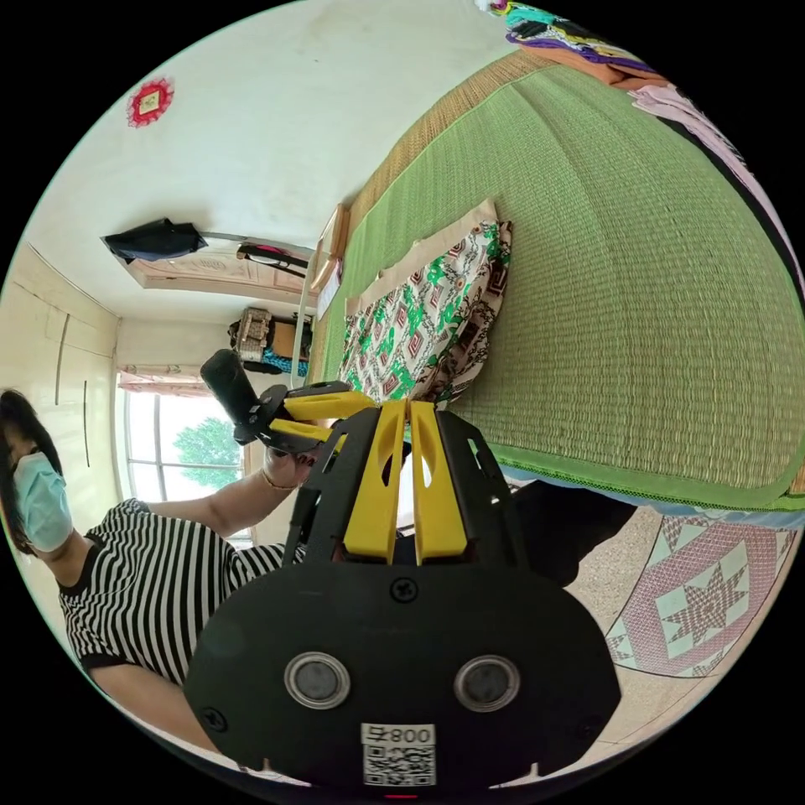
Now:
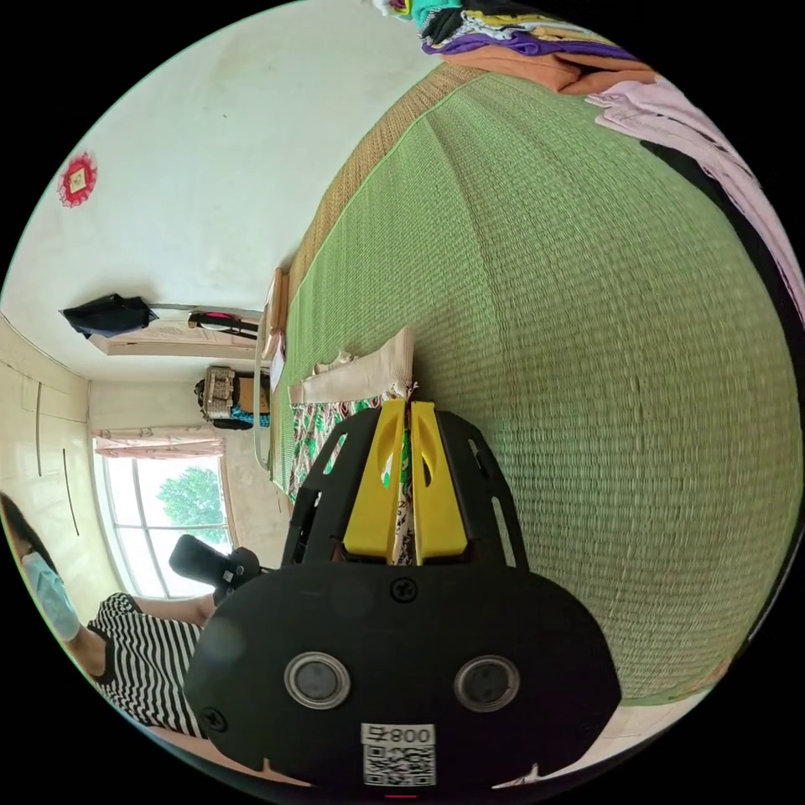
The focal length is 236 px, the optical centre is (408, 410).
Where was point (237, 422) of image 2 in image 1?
[267, 365]
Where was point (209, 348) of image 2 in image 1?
[249, 287]
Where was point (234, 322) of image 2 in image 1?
[283, 257]
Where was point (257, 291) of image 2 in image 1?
[314, 226]
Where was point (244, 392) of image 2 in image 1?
[278, 335]
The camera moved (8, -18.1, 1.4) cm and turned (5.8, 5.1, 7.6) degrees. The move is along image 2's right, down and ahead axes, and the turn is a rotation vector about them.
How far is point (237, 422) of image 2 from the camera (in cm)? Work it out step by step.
Match in image 1: (267, 365)
Lens distortion: too large to triangulate
Depth by eye ≈ 240.2 cm
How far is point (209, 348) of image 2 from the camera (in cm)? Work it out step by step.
Match in image 1: (249, 287)
Lens distortion: too large to triangulate
Depth by eye ≈ 169.8 cm
